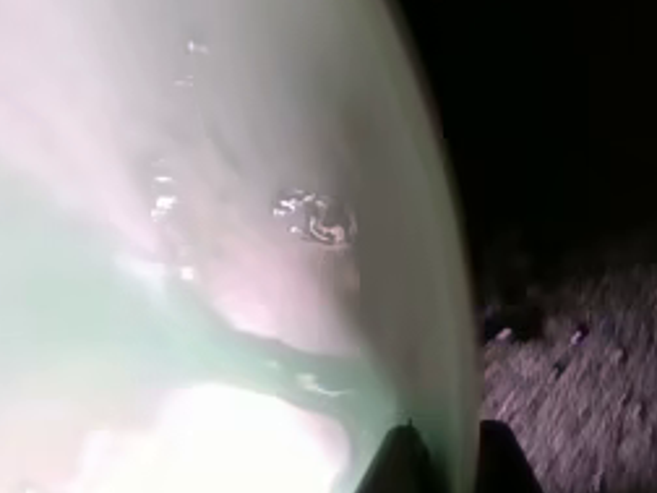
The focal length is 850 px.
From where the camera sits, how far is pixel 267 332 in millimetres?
107

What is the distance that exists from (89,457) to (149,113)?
0.05 metres

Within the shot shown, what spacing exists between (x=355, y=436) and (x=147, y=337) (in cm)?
2.9

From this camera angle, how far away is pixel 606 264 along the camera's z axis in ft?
0.35

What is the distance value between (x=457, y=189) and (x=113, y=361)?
5.0 cm

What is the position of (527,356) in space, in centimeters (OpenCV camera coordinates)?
(2.8, 1.5, 11.5)

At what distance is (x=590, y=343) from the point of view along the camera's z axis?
112mm

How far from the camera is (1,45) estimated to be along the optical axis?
0.10m

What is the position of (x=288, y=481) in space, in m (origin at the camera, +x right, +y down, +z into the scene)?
(-0.005, 0.030, 0.112)

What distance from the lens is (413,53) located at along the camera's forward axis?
0.325ft

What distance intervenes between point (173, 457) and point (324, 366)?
0.03 metres

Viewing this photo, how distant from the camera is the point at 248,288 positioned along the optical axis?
0.347 feet

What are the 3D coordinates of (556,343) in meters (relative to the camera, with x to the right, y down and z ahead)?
(0.031, 0.013, 0.114)

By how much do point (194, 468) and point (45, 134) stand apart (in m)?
0.05

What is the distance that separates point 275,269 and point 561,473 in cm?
5.3

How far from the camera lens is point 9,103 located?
4.16 inches

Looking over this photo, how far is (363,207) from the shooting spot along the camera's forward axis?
10.0 cm

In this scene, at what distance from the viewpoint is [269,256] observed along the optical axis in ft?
0.34
